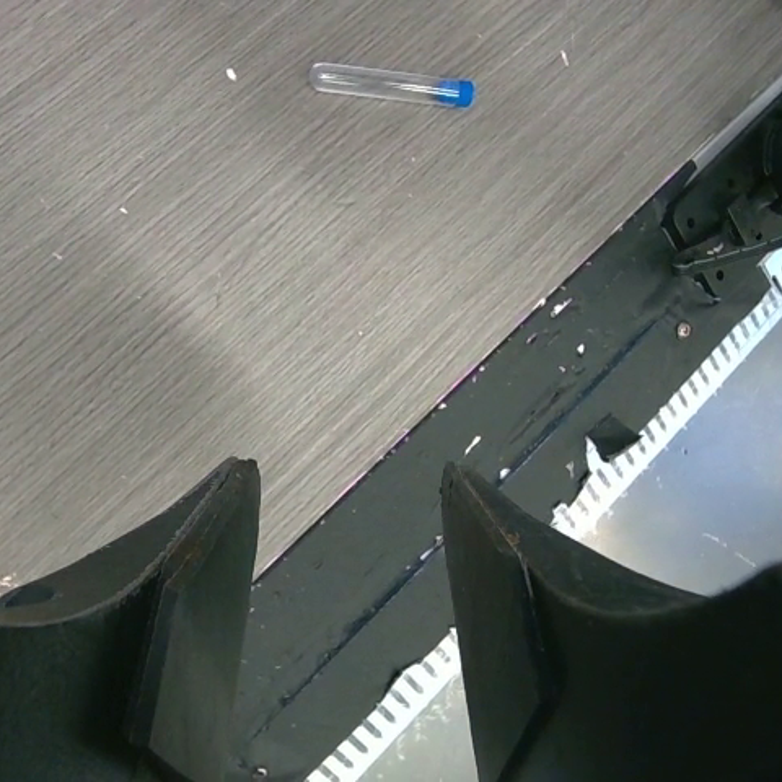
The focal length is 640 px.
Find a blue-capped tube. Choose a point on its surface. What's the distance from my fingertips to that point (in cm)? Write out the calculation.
Where the fingertips would meet: pixel (348, 473), depth ≈ 14.9 cm
Blue-capped tube: pixel (338, 80), depth ≈ 30.8 cm
Ahead = object depth - fingertip depth = 30.8 - 14.9 = 15.9 cm
Right of the fingertips ≈ -0.9 cm
Down from the fingertips ≈ -17.0 cm
Total distance = sqrt(ahead^2 + right^2 + down^2) = sqrt(15.9^2 + (-0.9)^2 + (-17.0)^2) = 23.3 cm
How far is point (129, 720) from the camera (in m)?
0.07
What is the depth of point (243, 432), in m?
0.31
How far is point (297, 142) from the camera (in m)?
0.31
